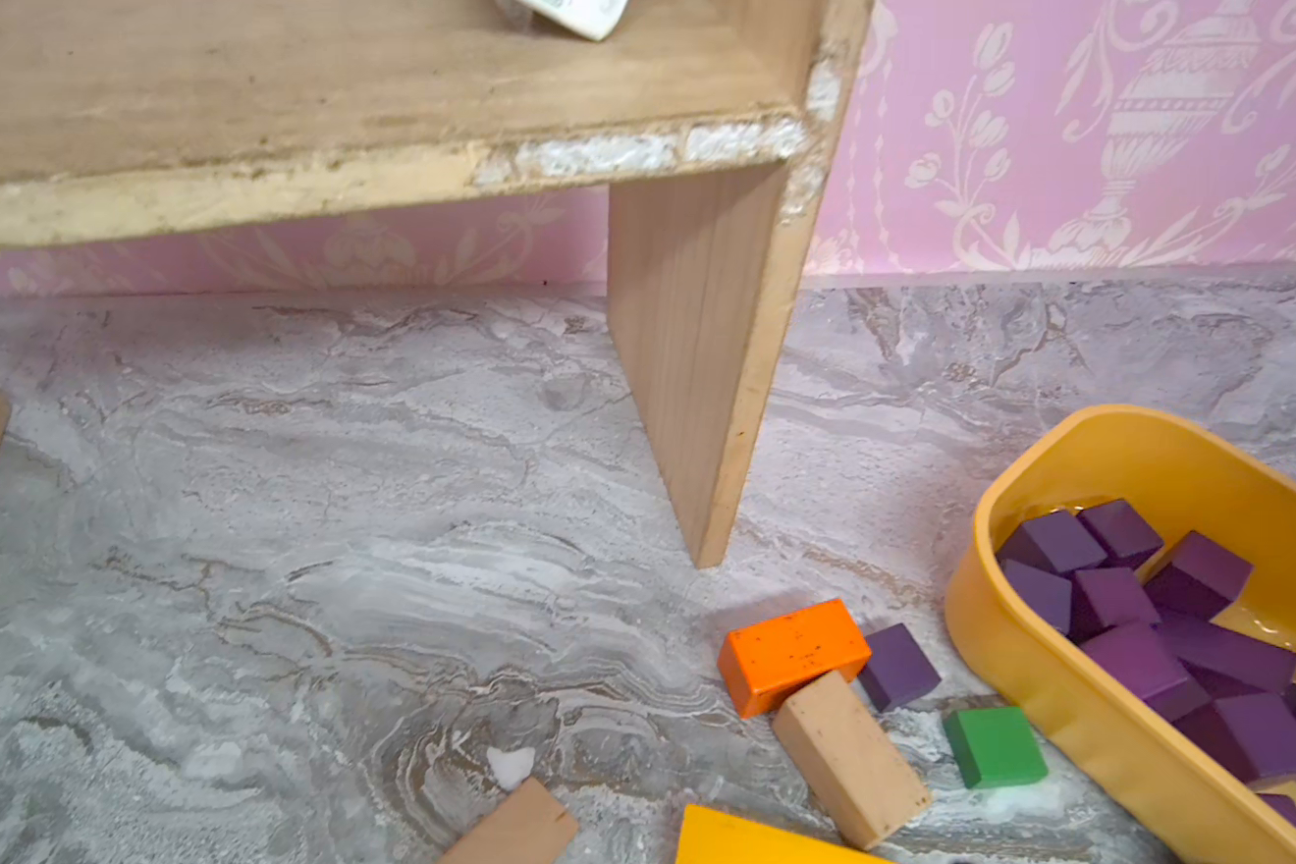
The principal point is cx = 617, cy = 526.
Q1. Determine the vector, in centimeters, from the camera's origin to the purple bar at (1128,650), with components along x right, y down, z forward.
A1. [22.5, 5.2, 28.9]

